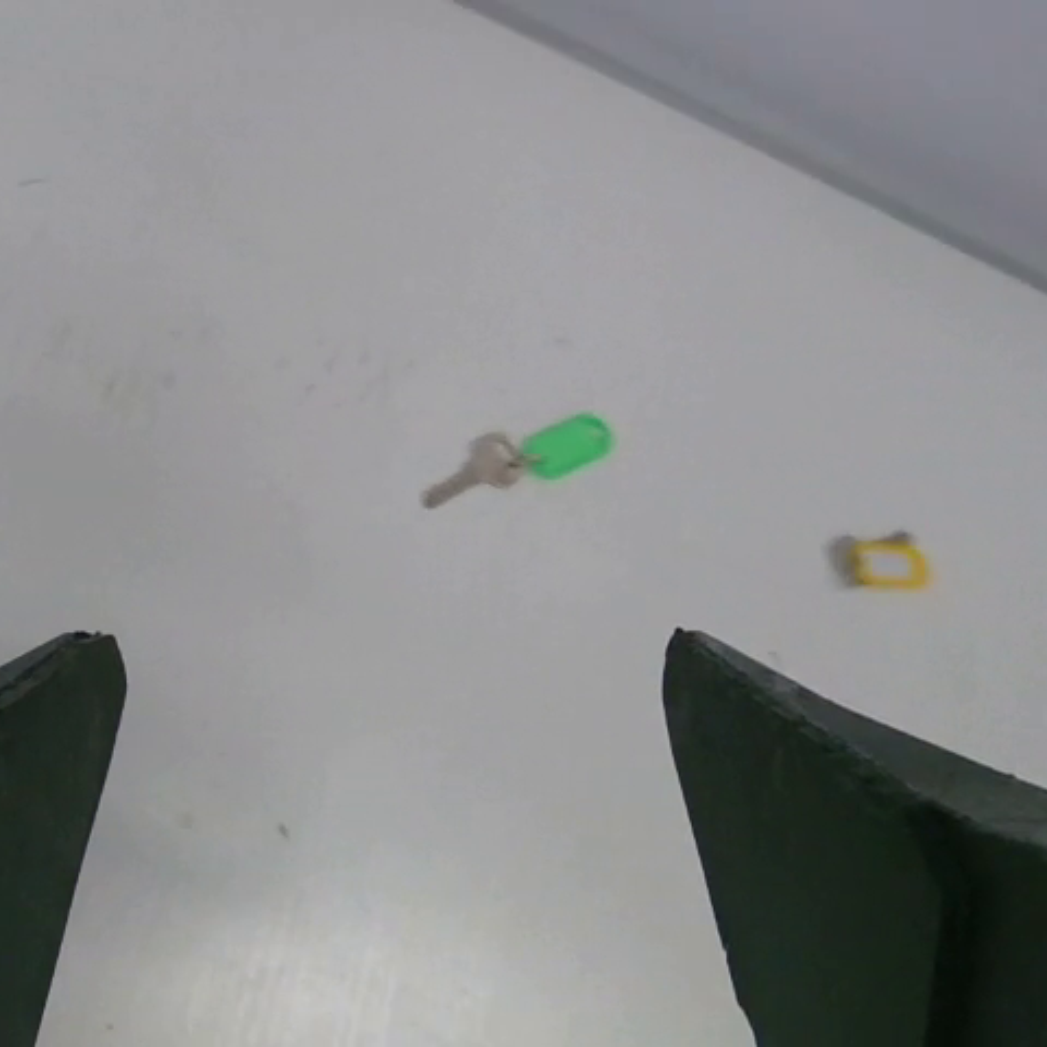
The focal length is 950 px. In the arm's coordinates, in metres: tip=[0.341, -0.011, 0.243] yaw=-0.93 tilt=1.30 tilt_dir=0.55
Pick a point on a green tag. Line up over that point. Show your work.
Green tag: pixel (559, 448)
Spot straight below the gripper: (208, 817)
Offset right in the image ≈ 0.139 m
Offset up in the image ≈ 0.162 m
Image right, in the arm's axes = (cos(yaw), sin(yaw)) = (cos(-0.93), sin(-0.93)) = (0.598, -0.802)
Image up, in the arm's axes = (-sin(yaw), cos(yaw)) = (0.802, 0.598)
Move = offset right · image right + offset up · image up = 0.139 · (0.598, -0.802) + 0.162 · (0.802, 0.598) = (0.213, -0.015) m
New position = tip + move = (0.341, -0.011) + (0.213, -0.015) = (0.554, -0.026) m
Length of the move = √(0.213² + (-0.015)²) = 0.214 m
Lined up before the move (within 0.02 m)? 0.214 ≥ 0.02, so no
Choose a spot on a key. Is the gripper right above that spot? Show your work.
Key: pixel (496, 463)
Spot straight below the gripper: (208, 817)
Offset right in the image ≈ 0.110 m
Offset up in the image ≈ 0.152 m
Image right, in the arm's axes = (cos(yaw), sin(yaw)) = (cos(-0.93), sin(-0.93)) = (0.598, -0.802)
Image up, in the arm's axes = (-sin(yaw), cos(yaw)) = (0.802, 0.598)
Move = offset right · image right + offset up · image up = 0.110 · (0.598, -0.802) + 0.152 · (0.802, 0.598) = (0.188, 0.003) m
New position = tip + move = (0.341, -0.011) + (0.188, 0.003) = (0.529, -0.008) m
Length of the move = √(0.188² + 0.003²) = 0.188 m
Lined up (within 0.02 m)? 0.188 ≥ 0.02, so no
